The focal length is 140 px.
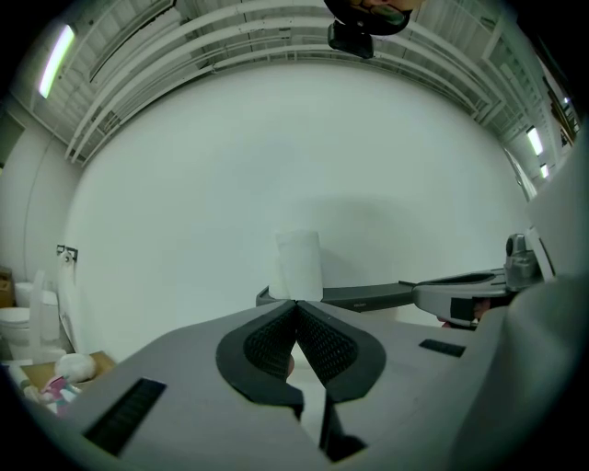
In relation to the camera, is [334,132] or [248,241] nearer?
[248,241]

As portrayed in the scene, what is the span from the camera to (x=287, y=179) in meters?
0.327

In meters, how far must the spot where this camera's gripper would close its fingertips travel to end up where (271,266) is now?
0.182

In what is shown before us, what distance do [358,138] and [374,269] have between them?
386 millimetres

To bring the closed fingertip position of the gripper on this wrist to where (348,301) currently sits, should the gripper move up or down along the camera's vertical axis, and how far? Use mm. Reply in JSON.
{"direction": "down", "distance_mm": 38}

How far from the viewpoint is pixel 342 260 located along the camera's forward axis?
0.278 m

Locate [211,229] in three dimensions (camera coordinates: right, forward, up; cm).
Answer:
(-20.2, 30.7, 1.2)

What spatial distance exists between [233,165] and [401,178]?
0.476 m

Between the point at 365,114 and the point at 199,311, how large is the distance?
0.825 metres

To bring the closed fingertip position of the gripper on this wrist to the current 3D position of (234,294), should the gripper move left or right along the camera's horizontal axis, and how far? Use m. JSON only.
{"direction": "left", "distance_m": 0.138}

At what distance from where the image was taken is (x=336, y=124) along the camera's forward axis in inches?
14.86

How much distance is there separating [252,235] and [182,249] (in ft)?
0.648

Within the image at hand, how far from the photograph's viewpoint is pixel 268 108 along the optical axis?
1.370 ft

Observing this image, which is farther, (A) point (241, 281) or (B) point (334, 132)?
(B) point (334, 132)

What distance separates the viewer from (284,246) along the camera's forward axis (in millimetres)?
178

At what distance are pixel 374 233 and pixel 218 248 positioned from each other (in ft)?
1.165

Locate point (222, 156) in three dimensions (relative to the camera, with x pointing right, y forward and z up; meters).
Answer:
(-0.219, 0.361, 0.235)

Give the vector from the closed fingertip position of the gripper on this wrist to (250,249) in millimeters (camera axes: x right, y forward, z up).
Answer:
(-103, 182, 20)

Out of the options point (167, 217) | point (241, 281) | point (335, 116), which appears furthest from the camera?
point (335, 116)

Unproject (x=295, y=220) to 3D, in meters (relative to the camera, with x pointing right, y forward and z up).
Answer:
(0.002, 0.302, 0.031)

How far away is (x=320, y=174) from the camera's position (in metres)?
0.328

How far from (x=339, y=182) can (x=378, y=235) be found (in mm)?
156

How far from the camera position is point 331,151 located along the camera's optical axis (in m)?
0.345

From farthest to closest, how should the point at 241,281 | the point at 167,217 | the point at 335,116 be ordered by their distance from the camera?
the point at 335,116
the point at 167,217
the point at 241,281

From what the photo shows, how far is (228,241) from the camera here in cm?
29.8

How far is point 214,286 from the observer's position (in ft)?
0.906
